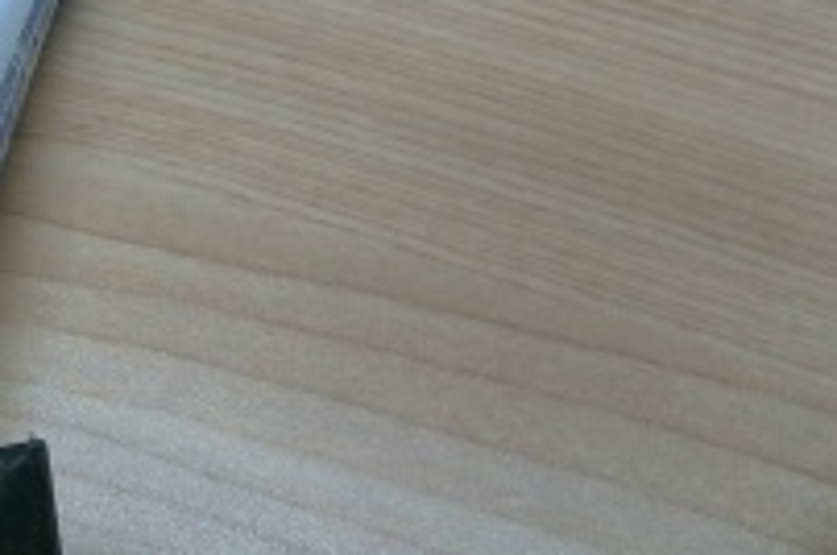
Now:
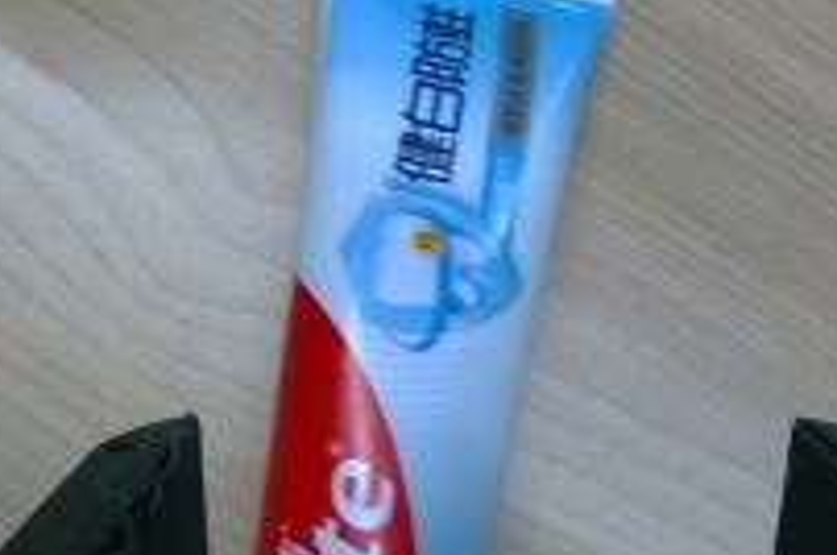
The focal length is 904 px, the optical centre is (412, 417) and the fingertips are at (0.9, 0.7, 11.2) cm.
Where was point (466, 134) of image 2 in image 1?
out of view
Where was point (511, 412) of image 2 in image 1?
out of view
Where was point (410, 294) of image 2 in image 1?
out of view
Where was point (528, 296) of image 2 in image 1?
out of view
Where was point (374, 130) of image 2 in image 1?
out of view
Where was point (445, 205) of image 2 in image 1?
out of view
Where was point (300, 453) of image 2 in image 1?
out of view
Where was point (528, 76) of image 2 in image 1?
out of view
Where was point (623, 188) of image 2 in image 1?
[158, 22]
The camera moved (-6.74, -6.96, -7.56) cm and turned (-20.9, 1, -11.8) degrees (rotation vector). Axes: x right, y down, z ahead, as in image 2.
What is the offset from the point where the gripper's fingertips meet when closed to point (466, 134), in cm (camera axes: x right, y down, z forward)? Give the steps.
In image 1: out of view, so can't triangulate
Estimated depth ~ 16.3 cm
Right of the camera = (x - centre x) * depth / focal length = (466 - 412) * 16.3 / 904 = 1.0 cm
Down from the camera = (y - centre y) * depth / focal length = (134 - 417) * 16.3 / 904 = -5.1 cm
From the fingertips = (right, down, depth) - fingertips = (1.0, -5.1, 16.3) - (0.9, 0.7, 11.2) = (0.1, -5.8, 5.1) cm
Between the fingers? no
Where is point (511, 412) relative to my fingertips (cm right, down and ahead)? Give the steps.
In image 1: out of view, so can't triangulate
Estimated depth ~ 16.1 cm
Right of the camera = (x - centre x) * depth / focal length = (511 - 412) * 16.1 / 904 = 1.8 cm
Down from the camera = (y - centre y) * depth / focal length = (412 - 417) * 16.1 / 904 = -0.1 cm
From the fingertips = (right, down, depth) - fingertips = (1.8, -0.1, 16.1) - (0.9, 0.7, 11.2) = (0.9, -0.8, 4.9) cm
Between the fingers? no
